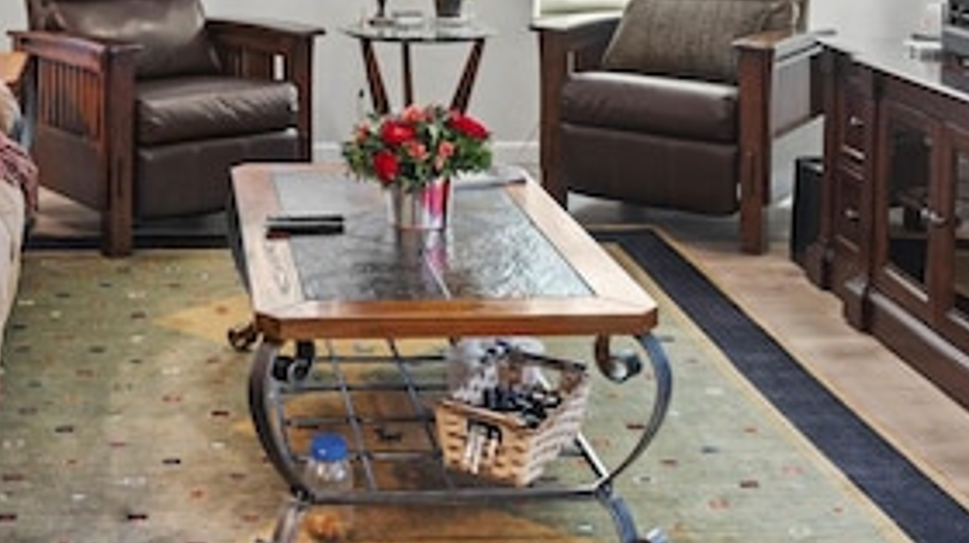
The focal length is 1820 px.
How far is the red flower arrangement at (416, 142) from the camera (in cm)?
360.4
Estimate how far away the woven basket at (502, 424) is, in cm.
334.8
